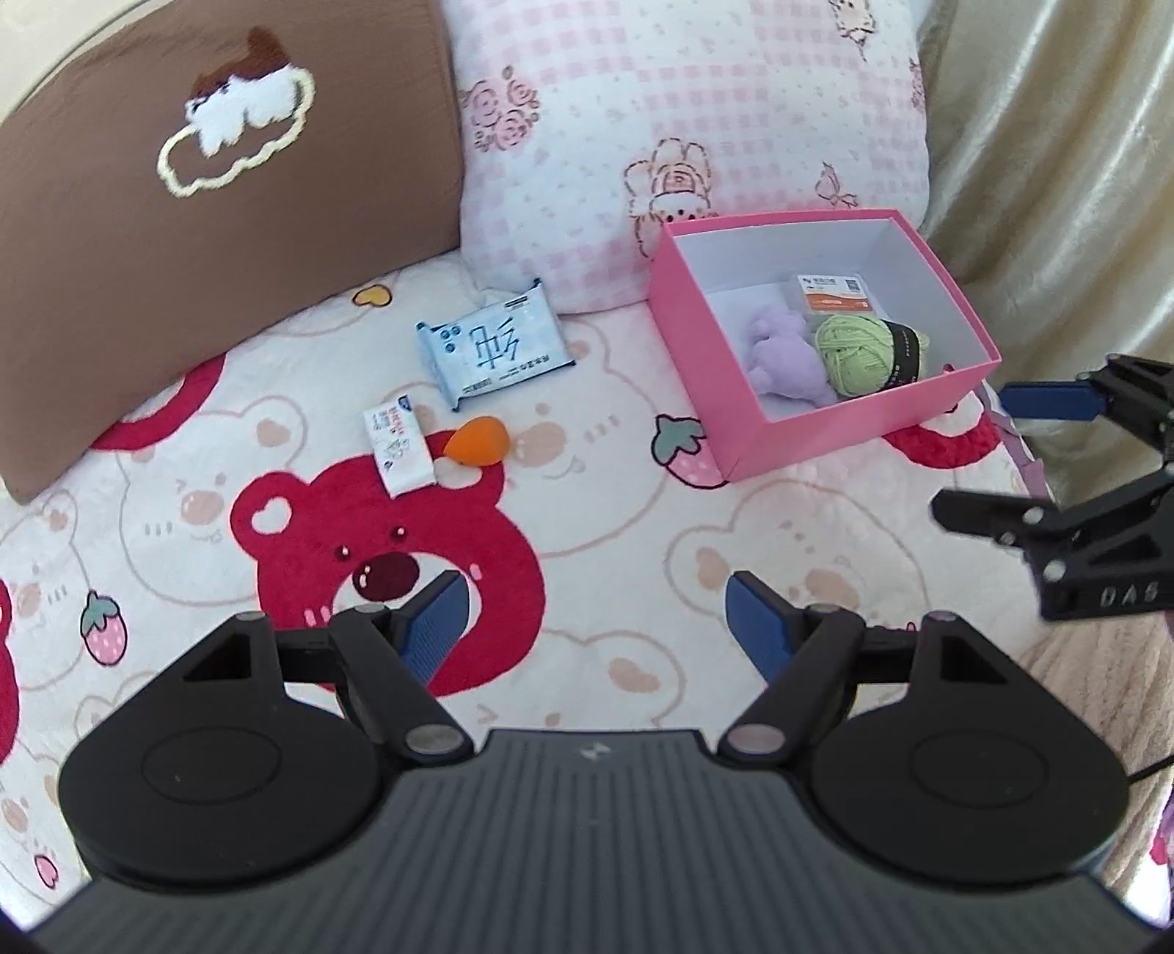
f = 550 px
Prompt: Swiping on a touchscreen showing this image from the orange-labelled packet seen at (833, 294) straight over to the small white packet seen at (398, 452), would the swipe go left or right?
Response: left

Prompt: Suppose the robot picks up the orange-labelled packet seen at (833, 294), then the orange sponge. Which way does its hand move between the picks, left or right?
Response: left

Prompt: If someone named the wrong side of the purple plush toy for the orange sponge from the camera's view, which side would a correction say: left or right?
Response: left

